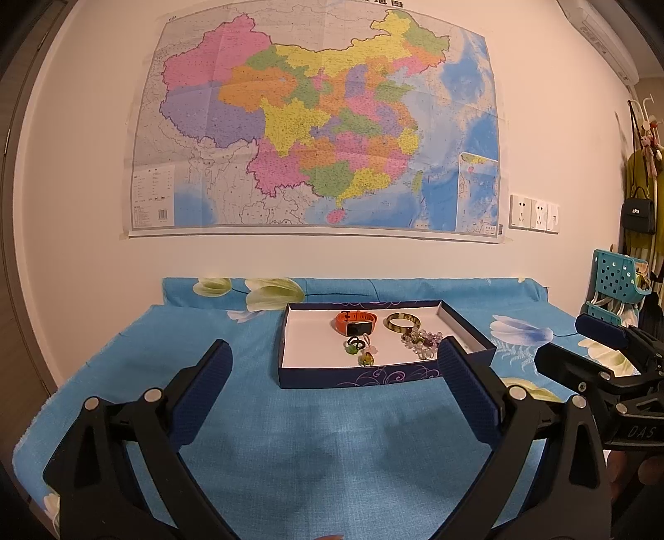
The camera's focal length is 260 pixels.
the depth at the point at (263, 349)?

The depth is 0.344 metres.

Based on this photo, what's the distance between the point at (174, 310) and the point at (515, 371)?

I get 0.596 metres.

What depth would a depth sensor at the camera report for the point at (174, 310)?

It's roughly 0.427 metres from the lens.

